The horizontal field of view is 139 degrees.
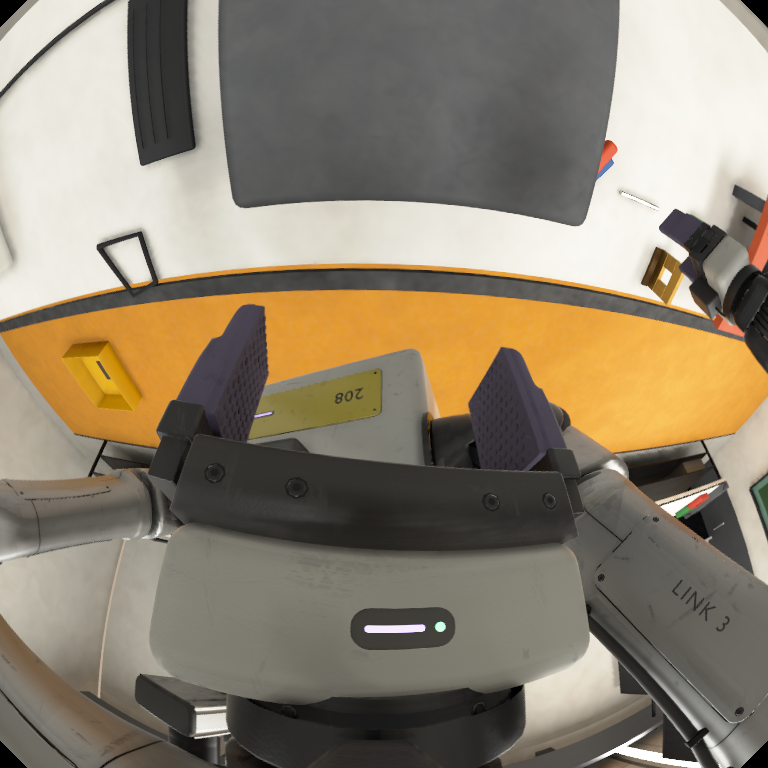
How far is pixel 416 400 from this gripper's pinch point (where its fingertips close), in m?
0.196

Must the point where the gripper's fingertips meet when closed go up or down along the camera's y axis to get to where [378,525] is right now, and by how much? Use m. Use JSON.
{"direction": "down", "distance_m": 0.038}

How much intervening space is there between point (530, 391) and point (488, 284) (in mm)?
637

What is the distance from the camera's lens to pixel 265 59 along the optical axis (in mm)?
201

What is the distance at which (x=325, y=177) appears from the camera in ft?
1.056

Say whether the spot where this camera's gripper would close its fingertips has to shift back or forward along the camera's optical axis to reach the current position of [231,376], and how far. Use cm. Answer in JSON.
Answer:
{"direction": "back", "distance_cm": 4.5}

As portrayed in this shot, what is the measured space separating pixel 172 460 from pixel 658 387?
3219 millimetres

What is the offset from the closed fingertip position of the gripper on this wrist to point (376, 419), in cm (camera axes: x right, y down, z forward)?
(-0.6, 4.6, 19.0)

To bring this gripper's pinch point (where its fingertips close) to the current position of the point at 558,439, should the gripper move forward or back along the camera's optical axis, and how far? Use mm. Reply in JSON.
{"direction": "back", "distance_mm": 38}

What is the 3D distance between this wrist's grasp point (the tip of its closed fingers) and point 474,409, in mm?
50

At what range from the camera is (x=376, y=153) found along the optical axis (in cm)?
30.1

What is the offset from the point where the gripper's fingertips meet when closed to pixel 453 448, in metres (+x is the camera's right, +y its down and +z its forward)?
(0.061, 0.065, 0.131)

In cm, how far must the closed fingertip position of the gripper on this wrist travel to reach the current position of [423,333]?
165.8

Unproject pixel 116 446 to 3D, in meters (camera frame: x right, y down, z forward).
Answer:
(-3.310, 0.773, 2.872)

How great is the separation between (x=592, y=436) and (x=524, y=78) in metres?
3.132

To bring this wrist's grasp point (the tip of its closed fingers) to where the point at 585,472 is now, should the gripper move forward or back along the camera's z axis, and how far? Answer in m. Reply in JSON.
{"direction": "forward", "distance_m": 0.050}

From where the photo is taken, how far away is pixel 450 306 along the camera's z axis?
1618 mm

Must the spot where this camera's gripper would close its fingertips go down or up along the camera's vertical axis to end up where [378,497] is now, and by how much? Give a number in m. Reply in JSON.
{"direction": "down", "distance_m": 0.034}

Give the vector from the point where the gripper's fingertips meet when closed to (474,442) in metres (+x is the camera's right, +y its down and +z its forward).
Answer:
(0.082, 0.062, 0.139)

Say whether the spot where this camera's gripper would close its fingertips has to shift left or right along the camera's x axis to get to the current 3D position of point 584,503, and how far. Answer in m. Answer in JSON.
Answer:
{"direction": "right", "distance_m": 0.125}
